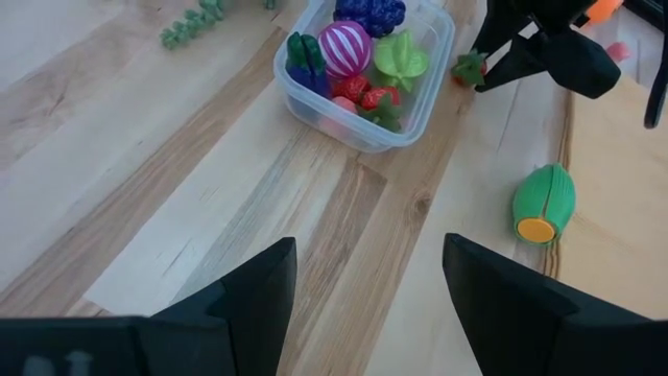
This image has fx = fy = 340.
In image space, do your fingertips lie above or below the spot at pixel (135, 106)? below
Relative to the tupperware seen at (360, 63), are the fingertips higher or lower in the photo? lower
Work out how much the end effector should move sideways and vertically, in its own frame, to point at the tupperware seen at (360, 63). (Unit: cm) right by 0.9 cm, up by 6.0 cm
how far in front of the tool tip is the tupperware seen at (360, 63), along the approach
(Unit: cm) 20.7 cm
